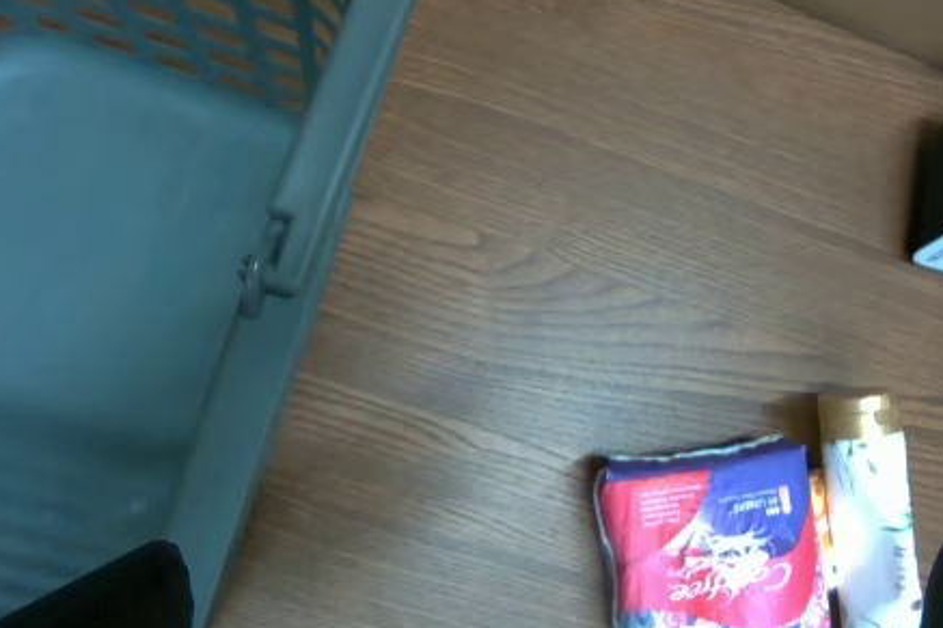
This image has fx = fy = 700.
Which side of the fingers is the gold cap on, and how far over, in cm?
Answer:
From here, 19.6cm to the right.
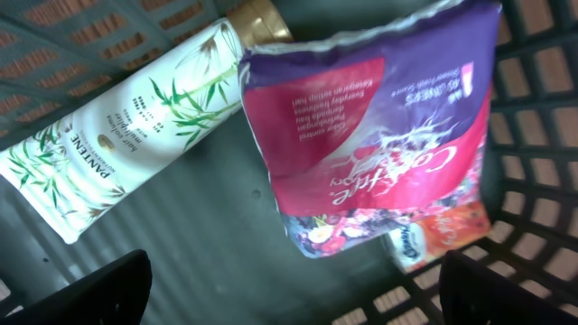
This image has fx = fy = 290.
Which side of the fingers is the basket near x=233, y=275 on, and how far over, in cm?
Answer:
From here, 4.7cm to the left.
